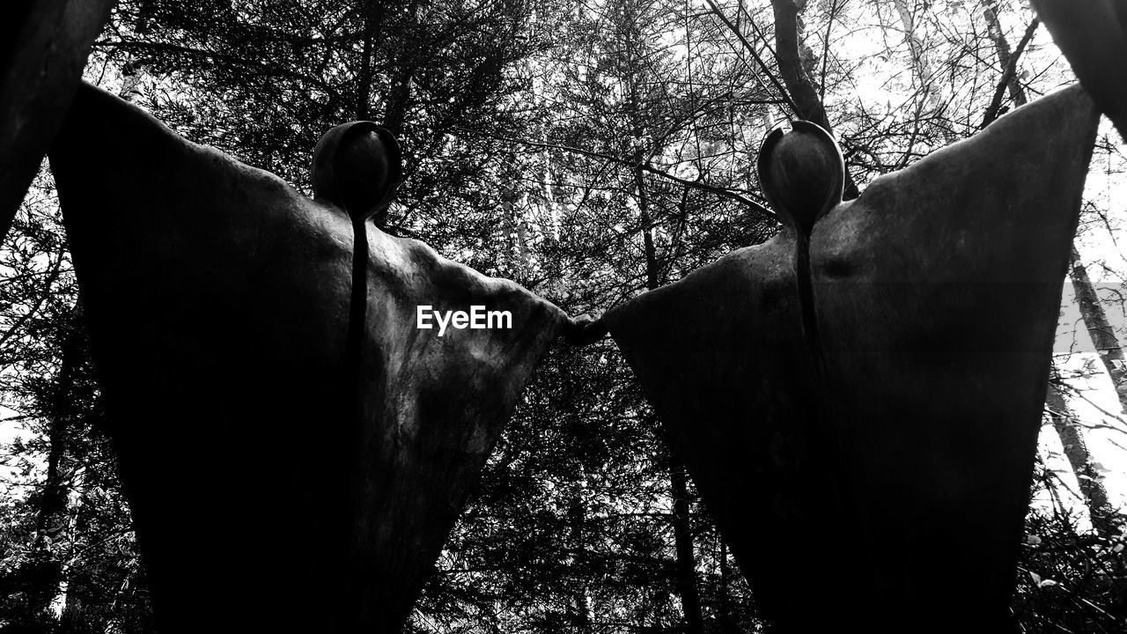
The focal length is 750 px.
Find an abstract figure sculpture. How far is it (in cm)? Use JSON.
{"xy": [886, 380], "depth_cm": 238.1}
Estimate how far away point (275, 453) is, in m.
2.242
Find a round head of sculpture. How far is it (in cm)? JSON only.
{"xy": [801, 173], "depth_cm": 251.5}
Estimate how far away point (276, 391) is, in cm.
226.1
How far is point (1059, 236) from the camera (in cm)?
220.9
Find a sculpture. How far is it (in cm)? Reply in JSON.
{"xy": [280, 374], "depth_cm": 226.9}
